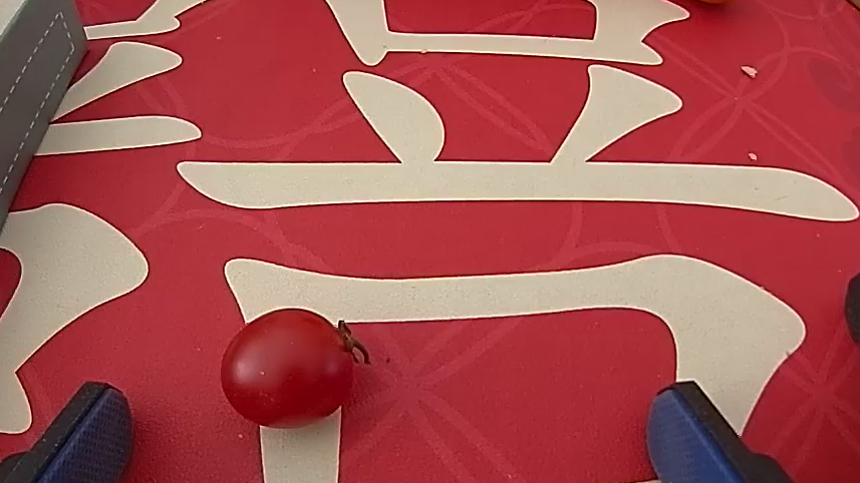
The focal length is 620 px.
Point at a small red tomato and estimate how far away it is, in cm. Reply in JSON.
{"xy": [289, 362], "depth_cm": 10.1}
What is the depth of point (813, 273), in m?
0.131
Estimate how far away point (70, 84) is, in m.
0.170
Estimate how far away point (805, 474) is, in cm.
10.2
